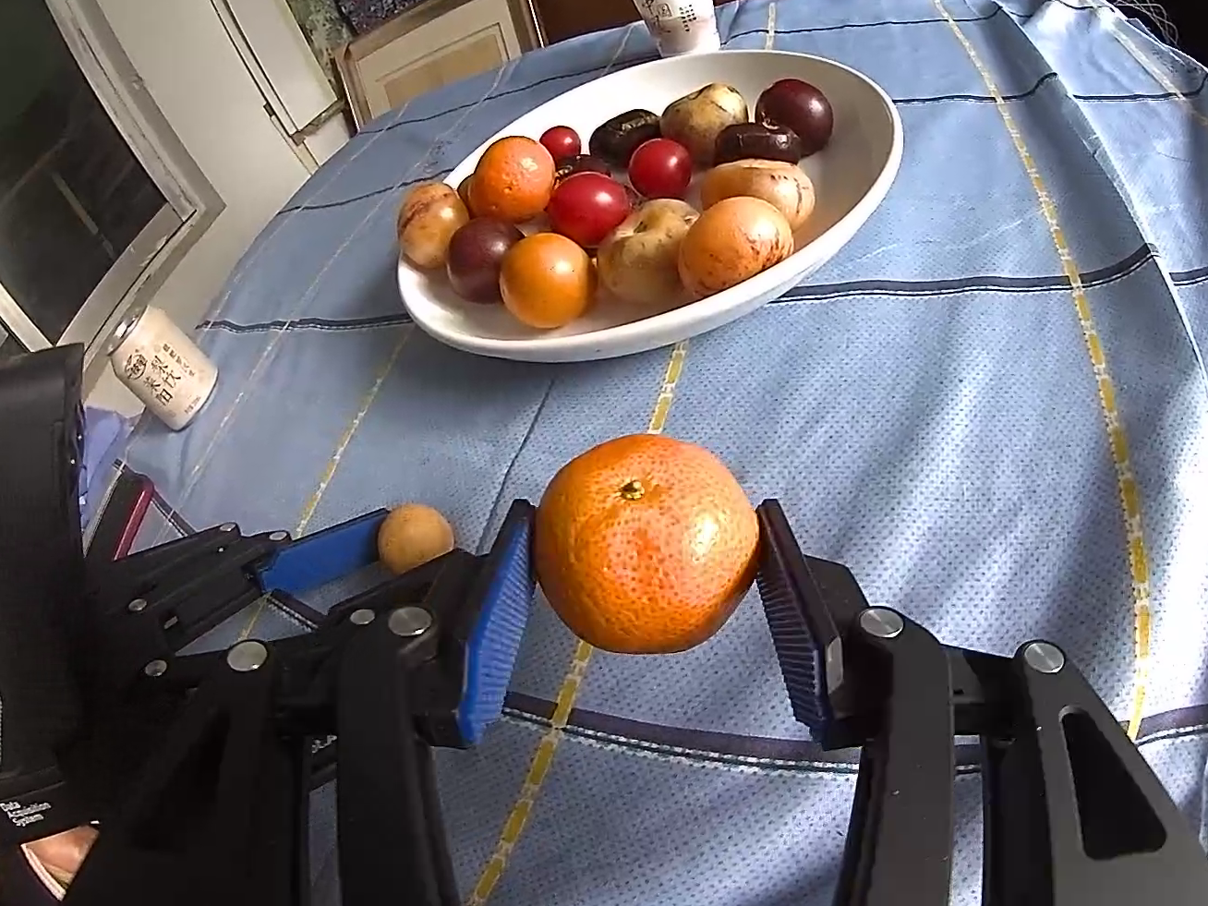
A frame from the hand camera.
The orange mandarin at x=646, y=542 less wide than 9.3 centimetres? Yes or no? yes
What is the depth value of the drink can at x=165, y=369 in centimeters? From the viewpoint of this photo, the drink can at x=165, y=369 is 30.2 centimetres away.
